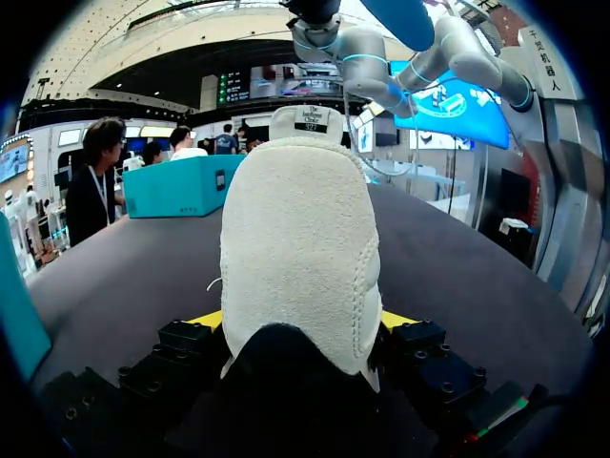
Work out how far pixel x=418, y=268 is from the camera's viewpoint. (Unit: cm) Answer in a sentence.
Its depth is about 22.2 cm.
camera to pixel x=172, y=87 distance pls
(Unit: cm) Answer in a sentence.
Pixel x=172, y=87 sits about 455.2 cm away.
How far away from the viewer does pixel x=239, y=80 sit in cm? Answer in a sentence.
It's 552.1 cm away.
depth from camera for pixel x=201, y=256
(Unit: cm) Answer in a sentence.
Its depth is about 25.0 cm.
Which is more close to camera, pixel x=212, y=214 or pixel x=167, y=289? Answer in a sentence.
It's pixel x=167, y=289.
How far back from the lens is pixel x=318, y=325 in cm? Answer in a sentence.
The camera is 6.1 cm from pixel x=318, y=325.
What is the true 3D distance from pixel x=239, y=80 to pixel x=201, y=256 in cm? Tell me briefly.
About 798.8 cm, straight-line.
